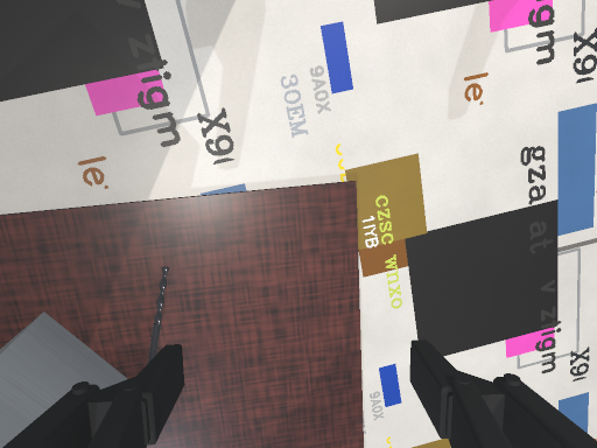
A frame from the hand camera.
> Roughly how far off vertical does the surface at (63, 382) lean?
0 degrees
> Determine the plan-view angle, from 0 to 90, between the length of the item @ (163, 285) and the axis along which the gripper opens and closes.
77 degrees
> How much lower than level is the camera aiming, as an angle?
72 degrees
